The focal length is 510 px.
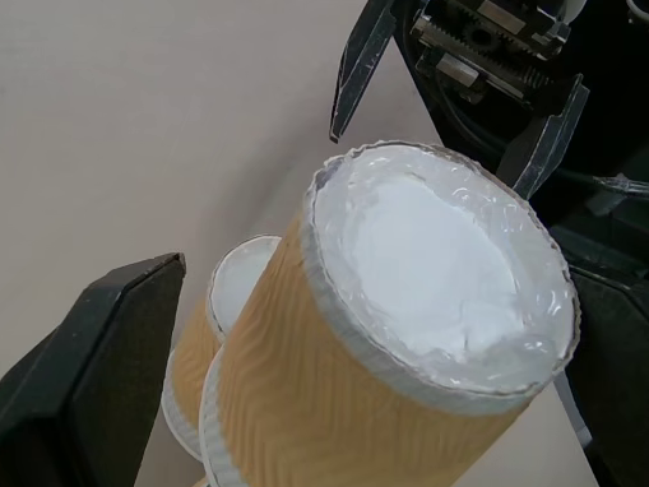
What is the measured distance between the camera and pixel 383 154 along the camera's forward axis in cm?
9.8

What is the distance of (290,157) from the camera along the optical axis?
13.56 inches

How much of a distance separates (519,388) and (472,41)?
0.603 feet

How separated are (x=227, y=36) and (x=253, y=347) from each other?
0.377 metres

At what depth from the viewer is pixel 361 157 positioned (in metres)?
0.096

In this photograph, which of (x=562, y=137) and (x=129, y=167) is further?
(x=129, y=167)

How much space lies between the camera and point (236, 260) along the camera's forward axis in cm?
17.8

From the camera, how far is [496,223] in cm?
9.3

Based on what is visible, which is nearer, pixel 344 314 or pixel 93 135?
pixel 344 314

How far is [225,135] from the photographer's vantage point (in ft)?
1.106

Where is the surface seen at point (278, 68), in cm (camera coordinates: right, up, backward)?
(-3.7, 14.2, -40.6)

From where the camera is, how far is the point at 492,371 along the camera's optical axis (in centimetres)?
7.2

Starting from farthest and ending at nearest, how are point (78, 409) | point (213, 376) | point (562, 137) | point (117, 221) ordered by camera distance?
point (117, 221), point (562, 137), point (213, 376), point (78, 409)

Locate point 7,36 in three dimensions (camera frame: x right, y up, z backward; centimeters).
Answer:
(-21.2, 13.9, -32.8)

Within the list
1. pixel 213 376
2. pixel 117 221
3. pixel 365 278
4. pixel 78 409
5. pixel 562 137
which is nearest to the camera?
pixel 78 409

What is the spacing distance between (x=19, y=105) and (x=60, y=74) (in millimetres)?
40

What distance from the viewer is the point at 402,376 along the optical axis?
2.90 inches

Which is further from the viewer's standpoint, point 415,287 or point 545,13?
point 545,13

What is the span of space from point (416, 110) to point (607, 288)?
0.369 metres

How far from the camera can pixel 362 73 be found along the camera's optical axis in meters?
0.189

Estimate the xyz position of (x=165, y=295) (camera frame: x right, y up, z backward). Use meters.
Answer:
(-0.029, -0.009, -0.091)

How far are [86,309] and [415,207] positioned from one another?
57 mm
